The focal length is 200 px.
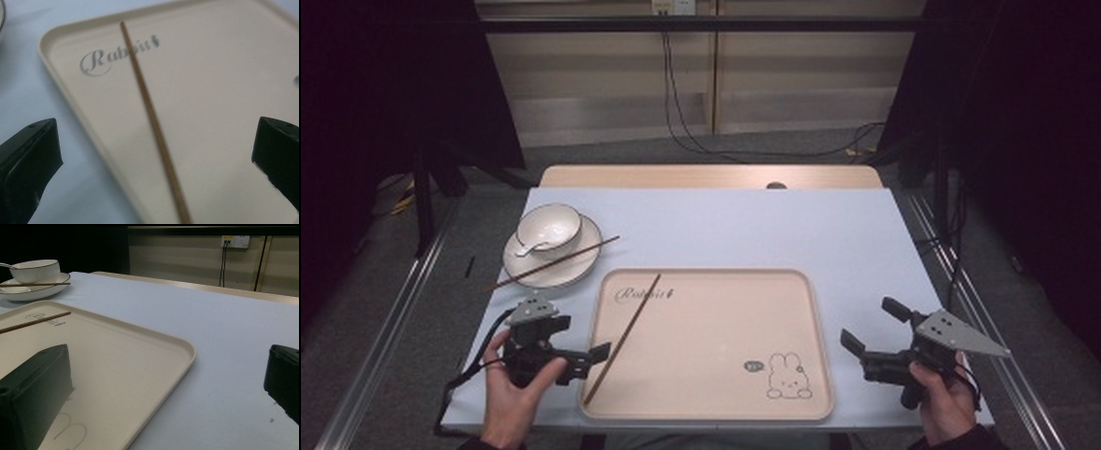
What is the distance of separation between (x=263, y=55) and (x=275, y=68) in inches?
0.93

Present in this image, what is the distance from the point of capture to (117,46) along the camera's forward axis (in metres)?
0.217

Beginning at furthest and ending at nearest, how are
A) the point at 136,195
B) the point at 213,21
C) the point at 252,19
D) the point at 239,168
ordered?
the point at 252,19, the point at 213,21, the point at 239,168, the point at 136,195

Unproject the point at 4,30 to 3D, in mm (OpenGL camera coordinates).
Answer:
(-145, 81, -191)

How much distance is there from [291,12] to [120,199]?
437mm

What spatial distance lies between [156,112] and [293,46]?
259 mm

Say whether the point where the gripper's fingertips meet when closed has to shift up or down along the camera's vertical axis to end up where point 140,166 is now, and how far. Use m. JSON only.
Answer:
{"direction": "down", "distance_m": 0.033}

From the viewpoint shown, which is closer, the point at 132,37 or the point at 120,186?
the point at 120,186

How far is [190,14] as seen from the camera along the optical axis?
287 mm

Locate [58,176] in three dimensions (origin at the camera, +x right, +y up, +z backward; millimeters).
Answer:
(-62, -44, -134)

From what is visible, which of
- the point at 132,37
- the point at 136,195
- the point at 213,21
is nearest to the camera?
the point at 136,195

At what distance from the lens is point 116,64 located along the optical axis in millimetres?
202

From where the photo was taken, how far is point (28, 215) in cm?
6.4

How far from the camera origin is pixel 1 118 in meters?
0.144

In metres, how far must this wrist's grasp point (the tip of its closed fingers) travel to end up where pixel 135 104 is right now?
0.070

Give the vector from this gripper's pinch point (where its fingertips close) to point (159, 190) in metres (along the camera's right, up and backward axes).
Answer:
(0.005, -0.049, -0.032)

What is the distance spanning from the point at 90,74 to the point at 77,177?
3.75 inches

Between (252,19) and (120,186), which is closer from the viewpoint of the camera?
(120,186)

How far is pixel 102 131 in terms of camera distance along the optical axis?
0.158 metres

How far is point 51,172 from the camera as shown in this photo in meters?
0.081

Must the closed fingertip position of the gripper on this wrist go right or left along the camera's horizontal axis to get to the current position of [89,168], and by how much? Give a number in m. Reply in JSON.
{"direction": "left", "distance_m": 0.045}

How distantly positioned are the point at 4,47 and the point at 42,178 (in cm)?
16.8

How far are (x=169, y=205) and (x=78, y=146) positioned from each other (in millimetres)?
79

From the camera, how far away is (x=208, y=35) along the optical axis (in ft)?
0.889

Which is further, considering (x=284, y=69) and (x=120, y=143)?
(x=284, y=69)

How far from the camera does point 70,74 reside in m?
0.180

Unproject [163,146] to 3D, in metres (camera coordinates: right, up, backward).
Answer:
(0.011, -0.028, -0.165)
